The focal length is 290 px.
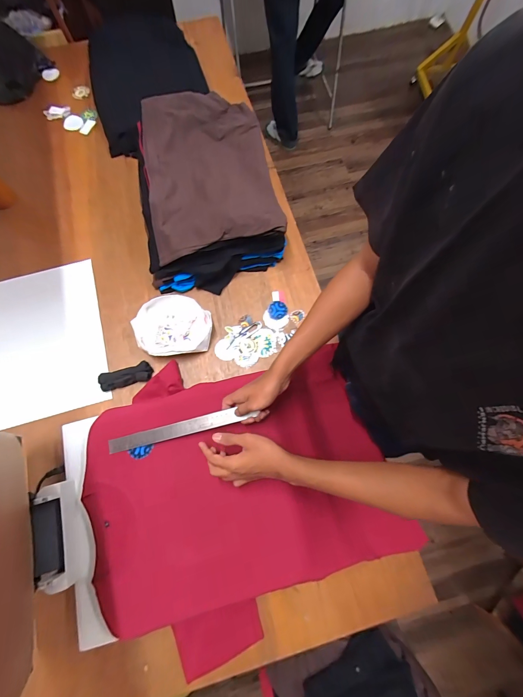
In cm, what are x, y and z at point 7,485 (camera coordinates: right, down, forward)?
(-47.4, 25.6, 54.1)

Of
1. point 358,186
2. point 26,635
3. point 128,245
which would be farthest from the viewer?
point 128,245

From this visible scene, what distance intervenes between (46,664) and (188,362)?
2.253 ft

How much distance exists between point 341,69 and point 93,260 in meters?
2.39

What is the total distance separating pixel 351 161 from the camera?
2.03 meters

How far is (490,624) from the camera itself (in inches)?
48.07

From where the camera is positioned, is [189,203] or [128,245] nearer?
[189,203]

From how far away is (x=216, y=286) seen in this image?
0.82m

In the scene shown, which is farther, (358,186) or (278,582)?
(278,582)

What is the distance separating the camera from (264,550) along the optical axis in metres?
0.59

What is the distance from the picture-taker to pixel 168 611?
531 millimetres

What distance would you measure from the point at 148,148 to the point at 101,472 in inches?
32.88

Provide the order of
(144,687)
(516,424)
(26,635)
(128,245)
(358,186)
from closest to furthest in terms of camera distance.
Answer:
(516,424) < (358,186) < (26,635) < (144,687) < (128,245)

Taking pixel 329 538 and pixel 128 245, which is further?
pixel 128 245

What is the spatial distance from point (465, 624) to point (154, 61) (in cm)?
249.5

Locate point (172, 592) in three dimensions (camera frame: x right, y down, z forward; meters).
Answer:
(-0.165, 0.454, 0.540)

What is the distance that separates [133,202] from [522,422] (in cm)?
104.0

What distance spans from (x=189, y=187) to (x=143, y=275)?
275 millimetres

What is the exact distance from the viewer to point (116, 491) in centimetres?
59.4

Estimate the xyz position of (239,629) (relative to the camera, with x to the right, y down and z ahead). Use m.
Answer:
(-0.047, 0.596, 0.617)

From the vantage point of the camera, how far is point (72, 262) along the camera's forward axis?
2.757 feet

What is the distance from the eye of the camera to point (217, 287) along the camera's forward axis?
82.6 cm

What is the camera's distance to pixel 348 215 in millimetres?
1864
